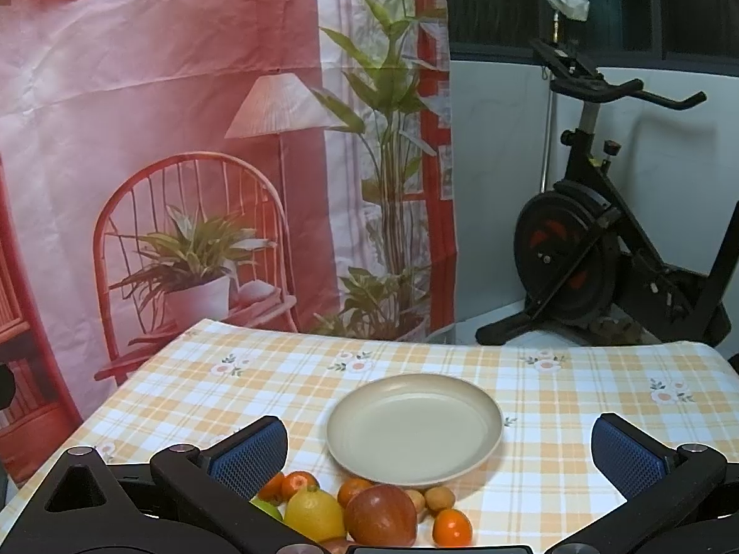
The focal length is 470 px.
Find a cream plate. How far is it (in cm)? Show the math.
Position in the image: (406, 429)
Edge pixels: (327, 430), (501, 430)
Size in the image = 501 − 327 = 174 px
Real size ≈ 19.4 cm
Depth = focal length × real size / size in the image = 470 × 19.4 / 174 = 52.4 cm
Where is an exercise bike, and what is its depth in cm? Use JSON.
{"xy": [587, 259], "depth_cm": 146.4}
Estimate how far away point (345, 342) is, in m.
0.743
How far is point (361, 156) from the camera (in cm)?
101.2
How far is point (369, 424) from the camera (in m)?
0.535
